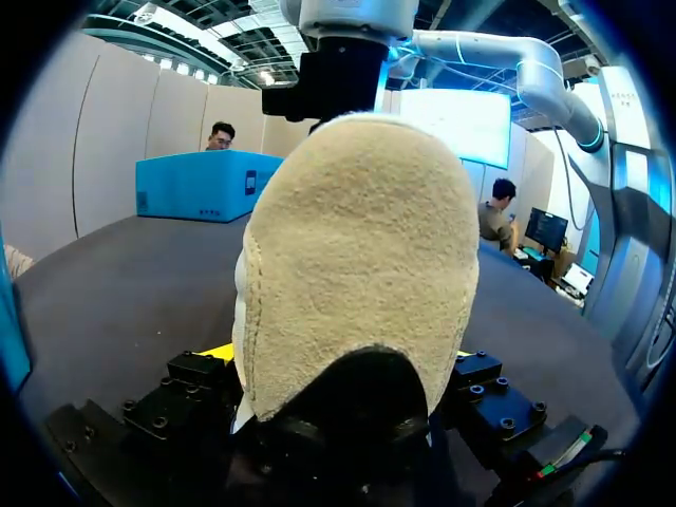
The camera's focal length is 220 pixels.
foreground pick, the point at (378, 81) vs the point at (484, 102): The point at (378, 81).
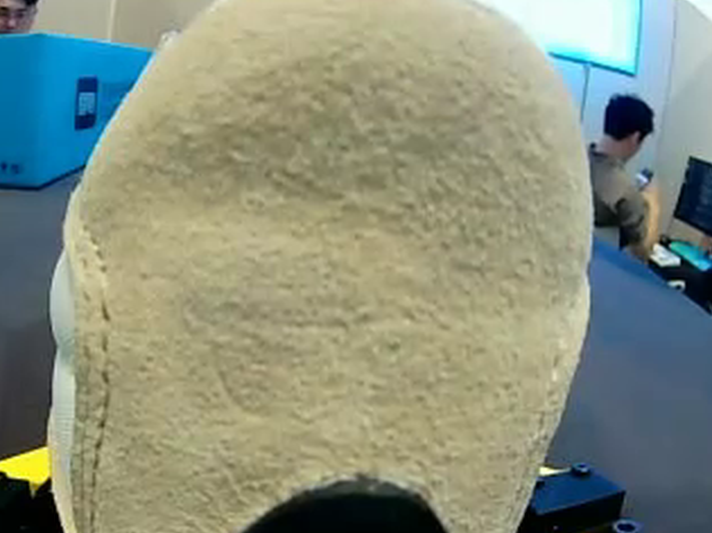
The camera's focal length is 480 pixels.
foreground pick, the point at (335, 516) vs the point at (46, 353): The point at (335, 516).
